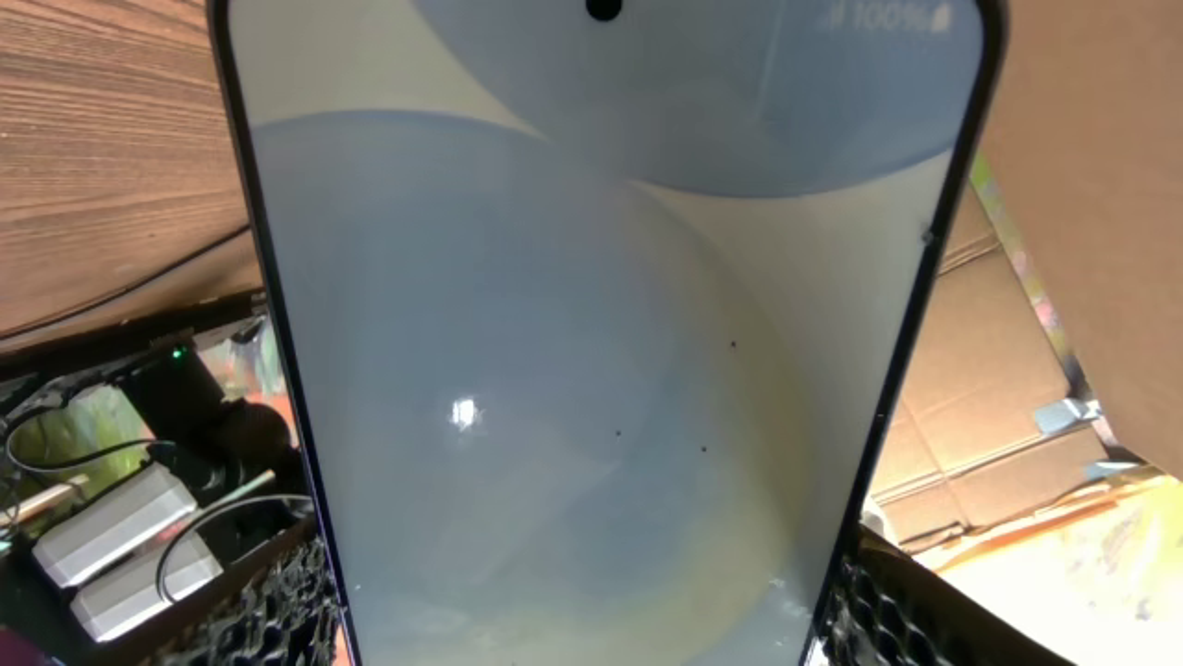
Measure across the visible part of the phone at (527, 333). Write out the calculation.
True size ≈ 7.5 cm
Opposite edges: (278, 333), (915, 333)
Size in the image = 915 − 278 = 637 px
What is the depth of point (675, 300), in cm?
6.9
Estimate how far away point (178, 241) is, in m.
0.401
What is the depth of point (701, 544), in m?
0.084
